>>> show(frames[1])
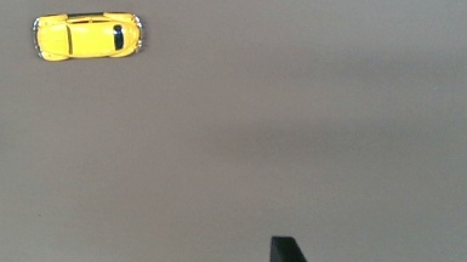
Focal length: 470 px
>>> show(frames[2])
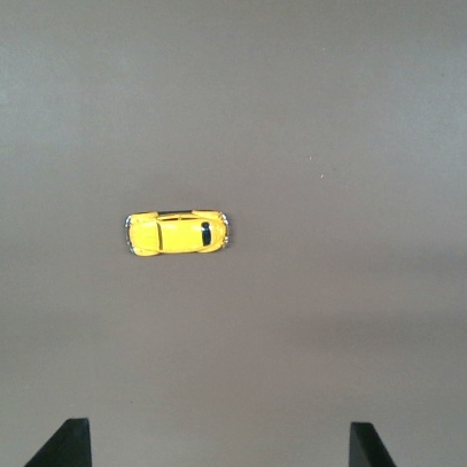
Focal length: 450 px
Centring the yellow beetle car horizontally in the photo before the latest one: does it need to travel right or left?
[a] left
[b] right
[b] right

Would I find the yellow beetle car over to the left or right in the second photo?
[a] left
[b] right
[a] left

